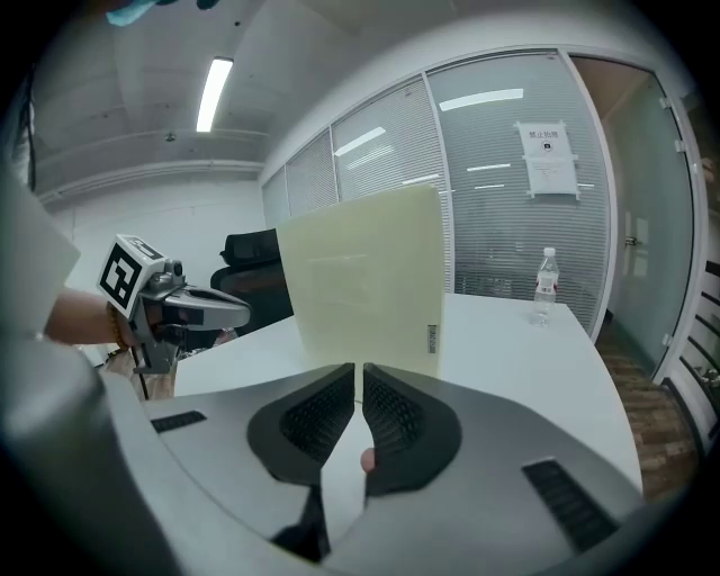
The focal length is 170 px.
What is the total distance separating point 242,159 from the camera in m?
2.36

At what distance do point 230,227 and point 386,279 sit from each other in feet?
11.77

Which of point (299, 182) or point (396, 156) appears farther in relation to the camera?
point (299, 182)

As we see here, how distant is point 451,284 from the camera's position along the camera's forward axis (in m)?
1.16

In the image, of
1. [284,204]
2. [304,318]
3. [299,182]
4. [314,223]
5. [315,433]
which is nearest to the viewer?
[315,433]

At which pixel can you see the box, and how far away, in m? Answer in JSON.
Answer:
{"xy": [367, 281], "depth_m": 0.194}

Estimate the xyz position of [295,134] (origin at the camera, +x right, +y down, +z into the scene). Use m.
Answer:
(-0.926, -2.084, 1.824)

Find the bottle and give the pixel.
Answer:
(546, 287)

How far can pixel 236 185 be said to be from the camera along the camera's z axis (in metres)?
2.56

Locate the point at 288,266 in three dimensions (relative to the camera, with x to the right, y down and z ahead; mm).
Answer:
(-117, -29, 258)

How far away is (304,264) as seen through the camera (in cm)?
23.7

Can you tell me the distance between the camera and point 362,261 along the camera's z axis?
189 mm

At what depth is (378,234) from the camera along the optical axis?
17.1 centimetres

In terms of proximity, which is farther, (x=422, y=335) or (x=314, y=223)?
(x=314, y=223)

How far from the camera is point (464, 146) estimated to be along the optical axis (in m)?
0.84

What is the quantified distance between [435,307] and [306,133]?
2.59 m

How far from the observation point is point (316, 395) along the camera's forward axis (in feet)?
0.23

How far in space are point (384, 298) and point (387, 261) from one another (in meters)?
0.04

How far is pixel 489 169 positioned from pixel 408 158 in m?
0.59
